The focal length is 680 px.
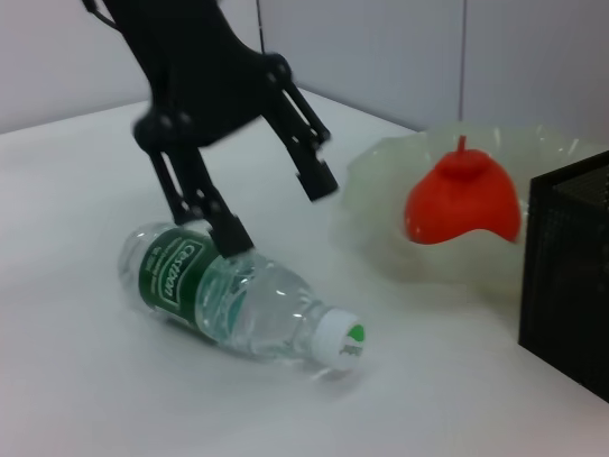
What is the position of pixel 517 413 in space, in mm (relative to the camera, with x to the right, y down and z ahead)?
(115, 100, 372)

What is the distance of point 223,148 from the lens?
0.755 m

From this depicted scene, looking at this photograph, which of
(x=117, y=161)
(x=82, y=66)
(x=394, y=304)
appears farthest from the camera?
(x=82, y=66)

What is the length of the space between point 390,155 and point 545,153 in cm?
12.9

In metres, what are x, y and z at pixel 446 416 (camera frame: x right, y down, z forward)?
(0.078, 0.102, 0.374)

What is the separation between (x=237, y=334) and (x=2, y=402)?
145mm

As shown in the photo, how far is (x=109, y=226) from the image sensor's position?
603 millimetres

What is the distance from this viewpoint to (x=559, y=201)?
35.7cm

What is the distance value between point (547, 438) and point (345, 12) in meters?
0.584

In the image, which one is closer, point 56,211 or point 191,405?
point 191,405

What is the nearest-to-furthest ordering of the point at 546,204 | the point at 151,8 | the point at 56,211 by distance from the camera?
1. the point at 151,8
2. the point at 546,204
3. the point at 56,211

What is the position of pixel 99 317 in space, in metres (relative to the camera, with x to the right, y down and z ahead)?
(-0.144, 0.062, 0.479)

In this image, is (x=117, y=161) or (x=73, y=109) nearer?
(x=117, y=161)

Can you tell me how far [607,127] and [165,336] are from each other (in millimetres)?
385

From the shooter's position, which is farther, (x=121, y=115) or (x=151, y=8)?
(x=121, y=115)

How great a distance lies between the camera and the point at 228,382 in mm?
409

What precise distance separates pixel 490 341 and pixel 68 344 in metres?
0.274

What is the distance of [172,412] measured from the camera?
38.9 cm

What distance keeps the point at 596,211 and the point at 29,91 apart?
721 millimetres

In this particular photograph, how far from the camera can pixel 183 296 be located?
42.0 cm

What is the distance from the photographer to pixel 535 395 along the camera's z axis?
0.383 meters

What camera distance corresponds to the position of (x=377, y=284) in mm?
492

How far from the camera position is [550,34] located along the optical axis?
0.574m
